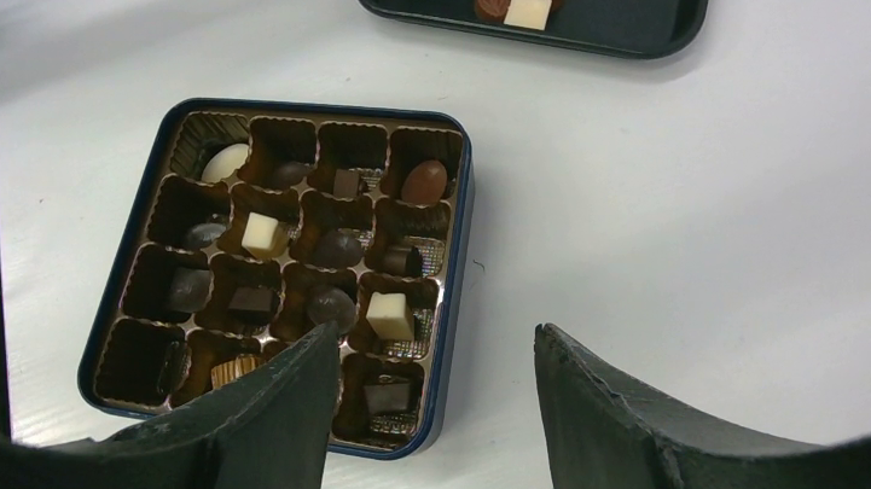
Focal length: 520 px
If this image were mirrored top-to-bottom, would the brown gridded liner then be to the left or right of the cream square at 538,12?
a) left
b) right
a
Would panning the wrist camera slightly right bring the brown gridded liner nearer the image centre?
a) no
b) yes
a
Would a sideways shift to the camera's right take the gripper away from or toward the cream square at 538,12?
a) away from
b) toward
b
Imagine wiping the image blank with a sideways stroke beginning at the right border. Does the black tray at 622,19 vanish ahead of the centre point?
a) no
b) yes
b
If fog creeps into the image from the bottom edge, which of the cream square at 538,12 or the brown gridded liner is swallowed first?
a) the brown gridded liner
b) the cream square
a
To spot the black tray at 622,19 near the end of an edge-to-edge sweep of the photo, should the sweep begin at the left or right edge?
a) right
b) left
b
